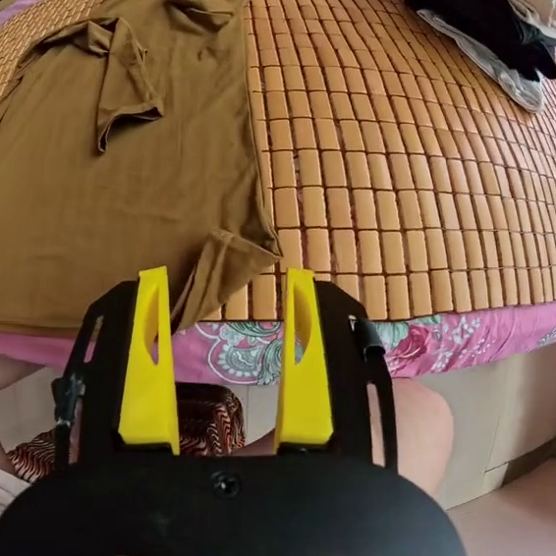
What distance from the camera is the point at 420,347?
0.238 meters

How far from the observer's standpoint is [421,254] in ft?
0.779

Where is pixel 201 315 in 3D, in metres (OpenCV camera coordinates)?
(-0.062, 0.031, 0.220)

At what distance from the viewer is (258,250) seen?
226 millimetres

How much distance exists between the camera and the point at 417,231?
23.9 cm

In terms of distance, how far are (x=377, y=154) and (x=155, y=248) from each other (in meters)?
0.227

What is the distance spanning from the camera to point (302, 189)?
240 mm

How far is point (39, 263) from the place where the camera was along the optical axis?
0.216 m

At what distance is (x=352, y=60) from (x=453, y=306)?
0.287 m

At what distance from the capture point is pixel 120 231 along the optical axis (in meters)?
0.223

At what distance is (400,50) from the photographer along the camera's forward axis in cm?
26.9

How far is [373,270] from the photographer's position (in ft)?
0.766

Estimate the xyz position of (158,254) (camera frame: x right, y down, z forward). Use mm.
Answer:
(-103, -20, 223)

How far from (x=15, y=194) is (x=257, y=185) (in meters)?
0.295

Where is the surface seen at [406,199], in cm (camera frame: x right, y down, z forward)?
(12.3, -7.1, 24.3)

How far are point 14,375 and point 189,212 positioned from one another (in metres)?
0.532

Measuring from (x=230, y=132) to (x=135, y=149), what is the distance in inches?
3.91

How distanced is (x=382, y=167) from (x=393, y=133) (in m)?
0.046
